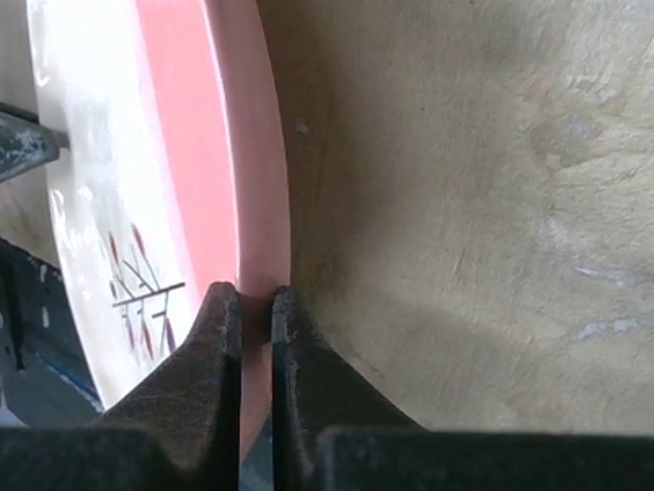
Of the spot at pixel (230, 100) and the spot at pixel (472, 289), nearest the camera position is the spot at pixel (230, 100).
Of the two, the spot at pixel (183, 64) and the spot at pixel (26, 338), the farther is the spot at pixel (26, 338).
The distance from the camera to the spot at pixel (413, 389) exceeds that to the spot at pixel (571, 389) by 1.4 inches.
